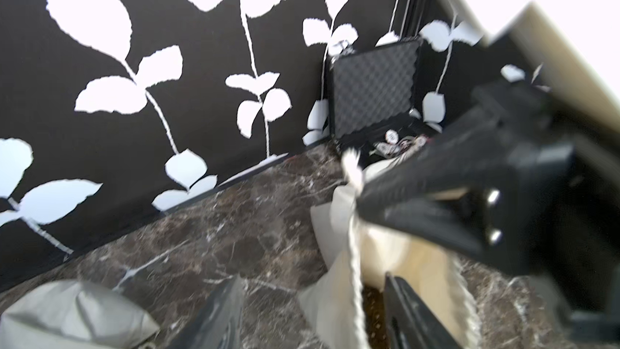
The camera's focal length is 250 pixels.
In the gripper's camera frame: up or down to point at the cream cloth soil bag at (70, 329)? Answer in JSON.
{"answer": "down"}
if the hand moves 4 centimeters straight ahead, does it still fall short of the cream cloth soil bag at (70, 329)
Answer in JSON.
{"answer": true}
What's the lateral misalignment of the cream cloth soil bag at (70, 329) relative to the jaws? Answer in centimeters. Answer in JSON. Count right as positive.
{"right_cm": -29.1}
